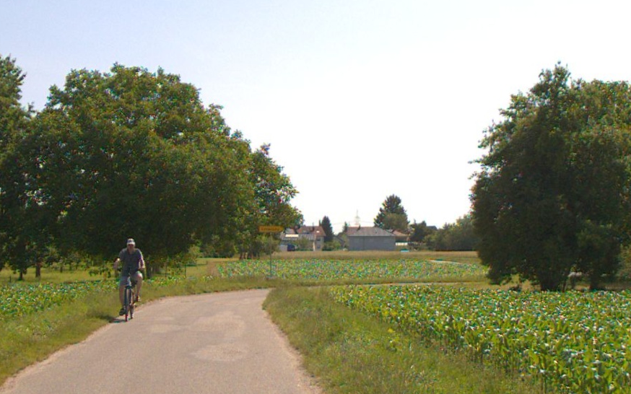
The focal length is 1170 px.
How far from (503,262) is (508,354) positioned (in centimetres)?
3885

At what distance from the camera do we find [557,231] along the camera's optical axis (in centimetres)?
5261

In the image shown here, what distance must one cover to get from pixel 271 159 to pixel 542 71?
21450mm

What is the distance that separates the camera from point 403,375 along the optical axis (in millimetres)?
11852

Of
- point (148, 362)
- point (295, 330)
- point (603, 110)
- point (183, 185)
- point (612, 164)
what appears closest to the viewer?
point (148, 362)

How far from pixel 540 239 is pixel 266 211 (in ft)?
75.2

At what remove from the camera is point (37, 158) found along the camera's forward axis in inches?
2749

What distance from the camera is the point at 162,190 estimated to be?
209 feet

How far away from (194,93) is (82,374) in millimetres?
56067

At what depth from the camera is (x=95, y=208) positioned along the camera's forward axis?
65009 millimetres

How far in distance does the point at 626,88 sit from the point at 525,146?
6738 mm

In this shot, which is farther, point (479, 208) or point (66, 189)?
point (66, 189)

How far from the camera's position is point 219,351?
18.2 meters

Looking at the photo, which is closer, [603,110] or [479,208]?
[479,208]

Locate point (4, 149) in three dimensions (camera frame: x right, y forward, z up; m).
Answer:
(-18.49, 68.81, 2.68)

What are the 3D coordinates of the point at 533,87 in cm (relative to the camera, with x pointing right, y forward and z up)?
(1013, 5490, 485)

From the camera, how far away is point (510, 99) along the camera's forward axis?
58292 mm

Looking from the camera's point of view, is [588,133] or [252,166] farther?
[252,166]

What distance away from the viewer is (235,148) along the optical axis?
69250mm

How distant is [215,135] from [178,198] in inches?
376

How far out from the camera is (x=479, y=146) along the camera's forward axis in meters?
56.7

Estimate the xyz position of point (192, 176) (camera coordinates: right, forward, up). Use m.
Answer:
(-6.81, 64.33, 1.09)

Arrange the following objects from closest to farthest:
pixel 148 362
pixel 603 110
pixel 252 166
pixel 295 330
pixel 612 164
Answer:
pixel 148 362, pixel 295 330, pixel 612 164, pixel 603 110, pixel 252 166
